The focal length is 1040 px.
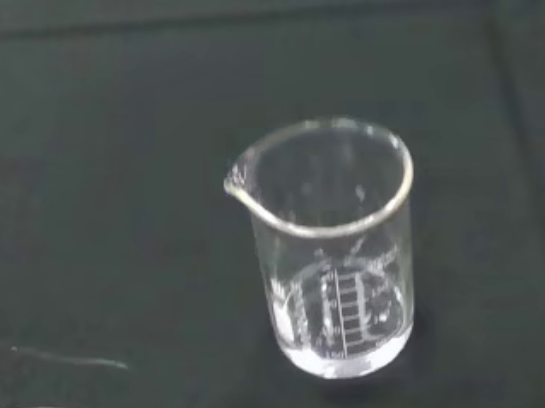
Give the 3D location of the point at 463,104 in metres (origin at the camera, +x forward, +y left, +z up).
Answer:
(0.573, -0.106, 0.055)

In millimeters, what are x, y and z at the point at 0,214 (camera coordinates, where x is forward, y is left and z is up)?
(555, 138, -6)

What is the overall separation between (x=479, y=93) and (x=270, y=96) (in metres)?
0.118

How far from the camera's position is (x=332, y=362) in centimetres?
44.9

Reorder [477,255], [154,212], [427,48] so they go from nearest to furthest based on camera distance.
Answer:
[477,255], [154,212], [427,48]

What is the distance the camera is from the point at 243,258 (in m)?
0.512

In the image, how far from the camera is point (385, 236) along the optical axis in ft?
1.348

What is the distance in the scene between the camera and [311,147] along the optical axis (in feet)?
1.454

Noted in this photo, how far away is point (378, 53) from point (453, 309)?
19.8cm

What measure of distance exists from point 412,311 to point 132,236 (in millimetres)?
152

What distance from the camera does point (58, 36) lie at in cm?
66.0

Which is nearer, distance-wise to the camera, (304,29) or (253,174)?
(253,174)

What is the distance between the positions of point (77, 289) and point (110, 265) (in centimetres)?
1.9

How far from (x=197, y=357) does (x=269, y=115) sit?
0.167 m

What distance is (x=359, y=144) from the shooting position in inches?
17.25

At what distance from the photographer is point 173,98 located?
0.606 metres

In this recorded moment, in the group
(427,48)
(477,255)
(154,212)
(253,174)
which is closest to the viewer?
(253,174)

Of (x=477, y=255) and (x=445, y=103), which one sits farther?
(x=445, y=103)

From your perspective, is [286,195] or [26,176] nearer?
[286,195]

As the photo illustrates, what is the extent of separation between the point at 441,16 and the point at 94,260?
0.853ft

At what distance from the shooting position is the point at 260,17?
65.1 centimetres

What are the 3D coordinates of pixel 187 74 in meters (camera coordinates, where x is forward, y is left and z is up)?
(0.619, 0.049, 0.076)

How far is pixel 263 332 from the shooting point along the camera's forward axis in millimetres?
479
